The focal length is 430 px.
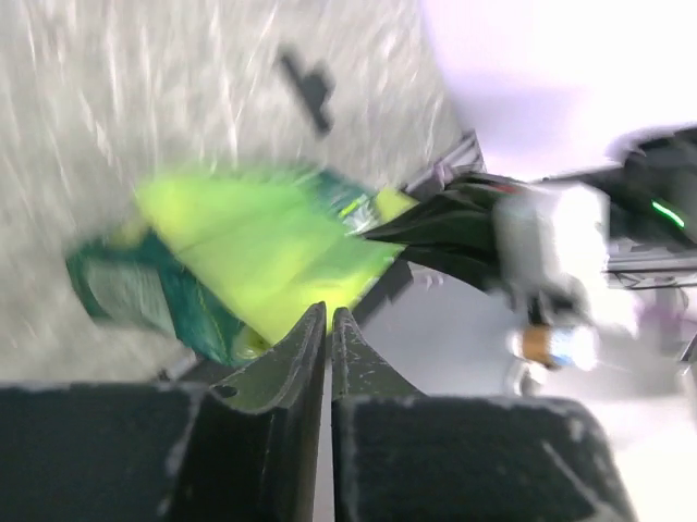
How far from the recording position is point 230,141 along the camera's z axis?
0.425 metres

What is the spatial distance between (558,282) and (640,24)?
0.627 metres

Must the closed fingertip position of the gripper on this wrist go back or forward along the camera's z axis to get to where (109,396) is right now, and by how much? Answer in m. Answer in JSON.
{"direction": "back", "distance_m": 0.115}

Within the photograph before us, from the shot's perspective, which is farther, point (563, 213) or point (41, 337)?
point (41, 337)

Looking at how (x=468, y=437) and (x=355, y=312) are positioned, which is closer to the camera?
(x=468, y=437)

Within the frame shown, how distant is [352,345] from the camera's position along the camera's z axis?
10.4 cm

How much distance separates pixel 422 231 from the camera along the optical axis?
28.7cm

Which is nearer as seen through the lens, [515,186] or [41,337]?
[515,186]

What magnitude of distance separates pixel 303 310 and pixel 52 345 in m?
0.205

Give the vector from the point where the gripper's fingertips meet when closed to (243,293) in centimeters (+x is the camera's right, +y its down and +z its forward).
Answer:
(-4.7, -0.3, 6.9)

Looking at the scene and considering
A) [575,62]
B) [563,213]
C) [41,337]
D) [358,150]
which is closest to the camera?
[563,213]

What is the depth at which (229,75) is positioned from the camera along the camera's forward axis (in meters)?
0.431

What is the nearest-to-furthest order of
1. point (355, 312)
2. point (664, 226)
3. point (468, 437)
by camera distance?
point (468, 437), point (664, 226), point (355, 312)

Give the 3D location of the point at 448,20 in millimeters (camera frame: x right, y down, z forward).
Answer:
(175, -422, 731)

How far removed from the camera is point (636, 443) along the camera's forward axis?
104.3 cm

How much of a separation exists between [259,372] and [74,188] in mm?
311

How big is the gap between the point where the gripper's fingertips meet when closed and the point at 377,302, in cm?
41.9

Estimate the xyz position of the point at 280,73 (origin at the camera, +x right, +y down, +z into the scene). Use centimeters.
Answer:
(-7.6, -21.6, 48.1)

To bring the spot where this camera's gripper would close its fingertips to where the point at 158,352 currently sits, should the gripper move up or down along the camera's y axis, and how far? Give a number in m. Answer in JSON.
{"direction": "down", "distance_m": 0.057}

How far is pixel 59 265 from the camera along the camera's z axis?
30.9 cm

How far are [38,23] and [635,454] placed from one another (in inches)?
54.26

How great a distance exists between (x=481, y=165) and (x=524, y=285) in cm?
69.3

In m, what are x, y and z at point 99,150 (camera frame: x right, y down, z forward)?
(-0.197, -0.090, 0.336)

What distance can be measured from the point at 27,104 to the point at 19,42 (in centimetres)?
4.5

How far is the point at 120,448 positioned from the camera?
0.031 metres

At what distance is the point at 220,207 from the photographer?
0.231 m

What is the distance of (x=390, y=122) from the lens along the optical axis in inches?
24.87
